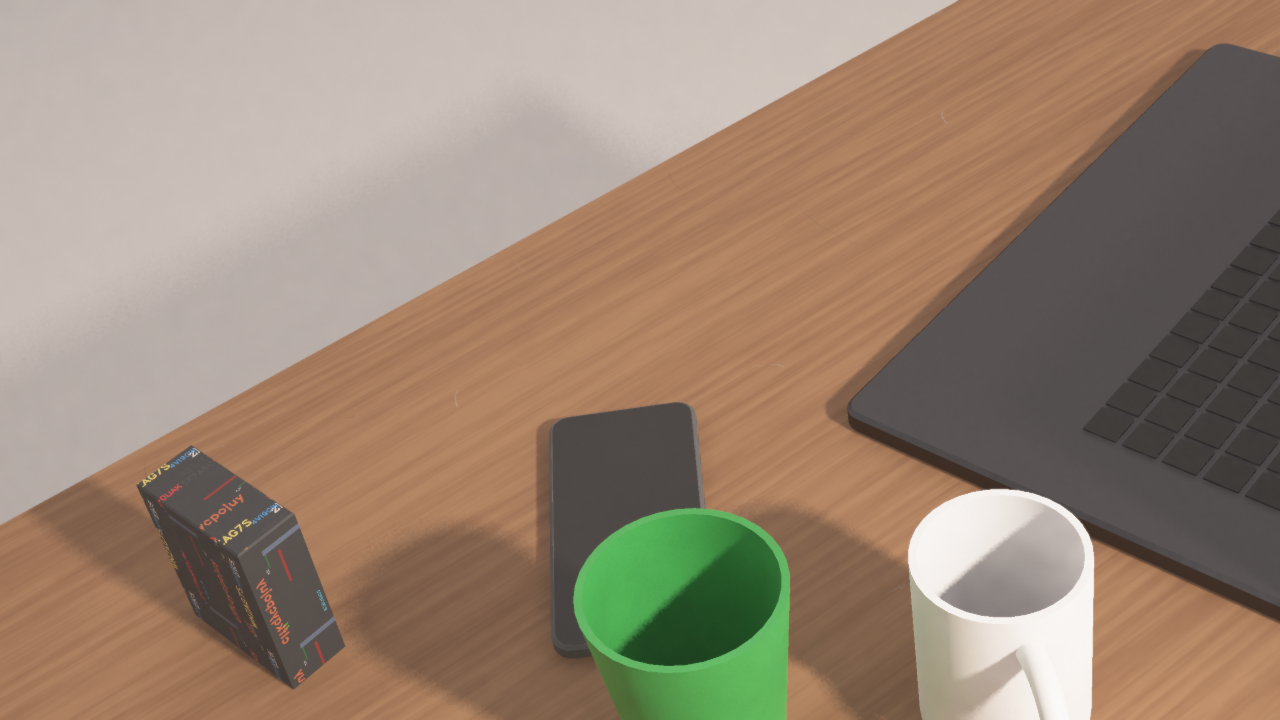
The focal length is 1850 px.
The real-world distance between the point at (960, 713) and the box @ (243, 565) is approximately 28.3 cm.
Comparing the point at (669, 621) with the point at (153, 547), the object at greater depth is the point at (153, 547).
The Euclidean distance from the point at (153, 547) to the point at (985, 289) measures 41.2 cm.
Measured from the camera, the point at (150, 250) sits behind the point at (1036, 79) by 113.0 cm.
Relative to the camera, the box @ (243, 565) sits at a depth of 73.2 cm.
Relative to the camera, the point at (960, 713) sits at a depth of 68.6 cm.
The 3D distance between the point at (150, 250) and the point at (882, 572) comes to 156.0 cm.
